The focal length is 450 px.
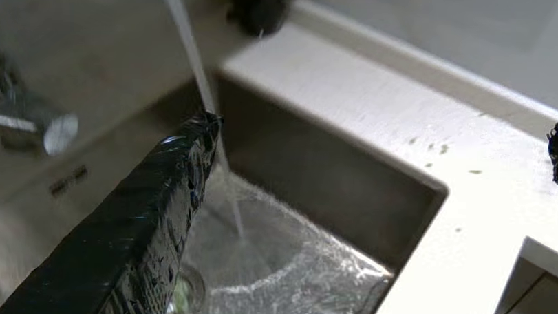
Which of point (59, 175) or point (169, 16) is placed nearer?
point (59, 175)

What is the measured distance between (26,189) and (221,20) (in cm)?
37.3

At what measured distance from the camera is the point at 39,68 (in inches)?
23.54

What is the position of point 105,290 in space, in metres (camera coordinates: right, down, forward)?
(-0.028, 0.022, 0.078)

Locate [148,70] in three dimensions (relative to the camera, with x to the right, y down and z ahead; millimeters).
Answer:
(-176, -119, 653)

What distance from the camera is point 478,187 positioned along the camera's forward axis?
51.9cm

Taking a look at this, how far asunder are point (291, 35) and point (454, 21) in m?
0.252

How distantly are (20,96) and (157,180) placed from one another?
17.96 inches

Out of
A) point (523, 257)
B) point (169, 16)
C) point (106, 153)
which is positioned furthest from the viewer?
point (169, 16)

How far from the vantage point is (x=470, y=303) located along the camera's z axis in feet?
1.381

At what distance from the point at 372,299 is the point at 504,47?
15.40 inches

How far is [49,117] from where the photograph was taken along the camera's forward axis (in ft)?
1.588

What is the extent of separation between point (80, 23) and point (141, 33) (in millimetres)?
85

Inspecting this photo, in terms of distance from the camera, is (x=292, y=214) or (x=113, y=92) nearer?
(x=113, y=92)

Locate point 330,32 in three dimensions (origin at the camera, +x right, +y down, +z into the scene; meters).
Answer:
(0.083, -0.192, 0.697)

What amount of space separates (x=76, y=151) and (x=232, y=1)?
305 millimetres

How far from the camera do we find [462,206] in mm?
499

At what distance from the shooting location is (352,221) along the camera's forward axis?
66.2cm

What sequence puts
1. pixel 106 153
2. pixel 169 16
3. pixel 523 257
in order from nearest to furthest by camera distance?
1. pixel 523 257
2. pixel 106 153
3. pixel 169 16

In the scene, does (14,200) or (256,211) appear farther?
(256,211)

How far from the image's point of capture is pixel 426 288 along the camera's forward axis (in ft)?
1.416

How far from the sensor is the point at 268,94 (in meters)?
0.630

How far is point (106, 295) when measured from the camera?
7.8 cm
